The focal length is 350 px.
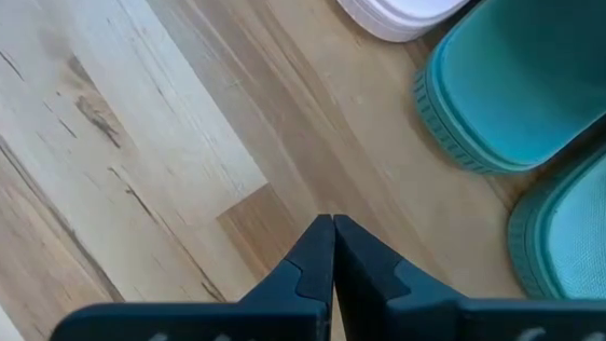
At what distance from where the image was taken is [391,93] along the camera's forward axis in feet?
0.616

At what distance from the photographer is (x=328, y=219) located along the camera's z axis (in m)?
0.102

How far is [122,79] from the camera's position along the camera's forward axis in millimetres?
172

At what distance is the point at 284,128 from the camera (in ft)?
0.589

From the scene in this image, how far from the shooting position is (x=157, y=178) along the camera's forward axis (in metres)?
0.170

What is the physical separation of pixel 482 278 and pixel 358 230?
127 mm

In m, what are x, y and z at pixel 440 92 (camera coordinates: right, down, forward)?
(0.065, -0.037, 0.165)

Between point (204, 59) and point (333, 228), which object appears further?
point (204, 59)

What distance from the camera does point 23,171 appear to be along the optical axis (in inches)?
6.39

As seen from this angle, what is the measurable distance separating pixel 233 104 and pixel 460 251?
141 mm

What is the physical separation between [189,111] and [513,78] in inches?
6.35

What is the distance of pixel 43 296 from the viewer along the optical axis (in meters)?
0.158

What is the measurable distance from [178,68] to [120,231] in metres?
0.085

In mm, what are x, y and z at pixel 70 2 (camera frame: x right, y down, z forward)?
(-116, -84, 172)

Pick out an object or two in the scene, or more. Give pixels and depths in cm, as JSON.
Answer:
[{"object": "green slide", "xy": [539, 82], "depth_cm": 17.3}]

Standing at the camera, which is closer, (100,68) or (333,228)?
(333,228)

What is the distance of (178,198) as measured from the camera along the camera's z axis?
17.0cm

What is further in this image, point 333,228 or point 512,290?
point 512,290
